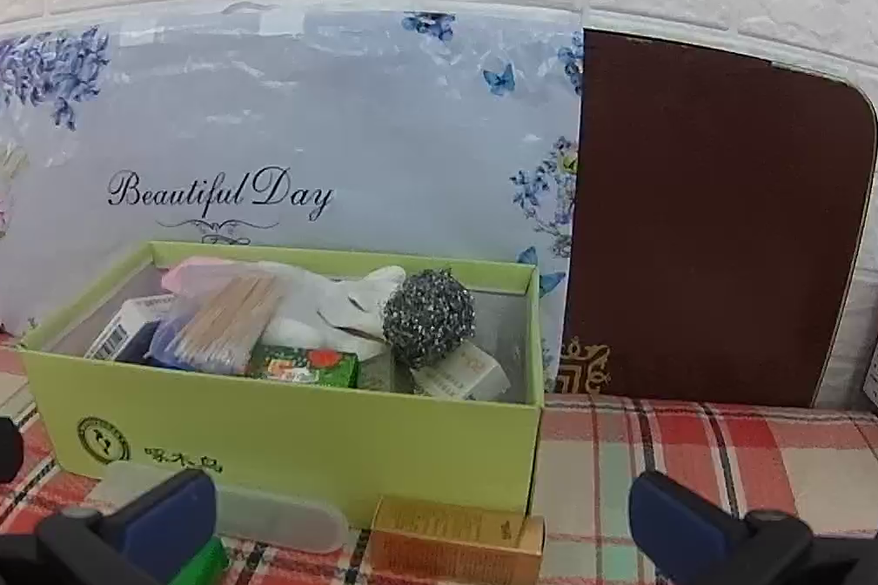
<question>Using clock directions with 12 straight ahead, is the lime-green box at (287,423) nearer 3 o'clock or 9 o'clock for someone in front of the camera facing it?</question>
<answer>3 o'clock</answer>
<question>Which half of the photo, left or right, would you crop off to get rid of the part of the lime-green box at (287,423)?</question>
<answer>left</answer>
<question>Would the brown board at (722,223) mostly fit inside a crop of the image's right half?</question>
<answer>yes</answer>
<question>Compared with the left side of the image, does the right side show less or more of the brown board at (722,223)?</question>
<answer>more</answer>
